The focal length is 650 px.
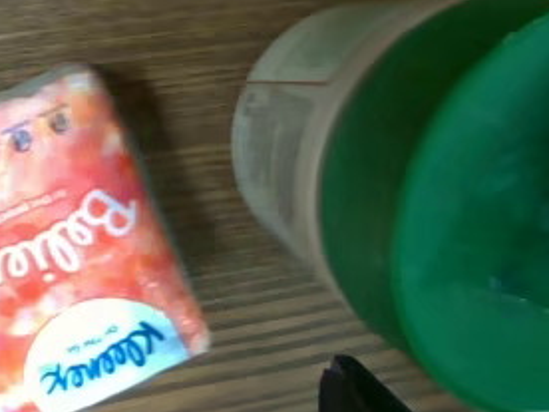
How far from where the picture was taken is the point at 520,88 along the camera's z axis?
94 millimetres

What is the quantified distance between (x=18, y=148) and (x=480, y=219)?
8.6cm

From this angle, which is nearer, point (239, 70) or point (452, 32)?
point (452, 32)

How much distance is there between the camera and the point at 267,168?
0.461 ft

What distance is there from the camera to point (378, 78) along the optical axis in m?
0.108

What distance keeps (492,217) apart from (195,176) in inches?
3.49

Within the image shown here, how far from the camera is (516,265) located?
3.97 inches

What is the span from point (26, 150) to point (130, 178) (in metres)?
0.023

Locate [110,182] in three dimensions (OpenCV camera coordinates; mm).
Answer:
(-35, -5, 135)

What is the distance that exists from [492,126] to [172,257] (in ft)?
0.260

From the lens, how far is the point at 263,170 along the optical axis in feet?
0.473

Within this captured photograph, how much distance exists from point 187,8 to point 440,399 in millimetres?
142

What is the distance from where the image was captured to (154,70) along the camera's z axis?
0.159m

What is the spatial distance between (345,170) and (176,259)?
0.186 feet

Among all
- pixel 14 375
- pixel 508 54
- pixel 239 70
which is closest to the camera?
pixel 508 54

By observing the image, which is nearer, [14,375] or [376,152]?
[376,152]

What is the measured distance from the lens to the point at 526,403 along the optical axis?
0.347ft

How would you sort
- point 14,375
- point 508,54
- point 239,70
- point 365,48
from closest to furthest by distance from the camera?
1. point 508,54
2. point 365,48
3. point 14,375
4. point 239,70

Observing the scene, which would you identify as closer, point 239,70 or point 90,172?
point 90,172

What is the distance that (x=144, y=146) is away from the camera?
0.163 m

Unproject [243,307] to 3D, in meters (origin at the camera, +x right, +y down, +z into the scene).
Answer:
(-0.009, 0.028, 0.185)

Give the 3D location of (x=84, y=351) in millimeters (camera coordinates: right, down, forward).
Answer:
(-44, 33, 145)

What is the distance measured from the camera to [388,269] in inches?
3.80
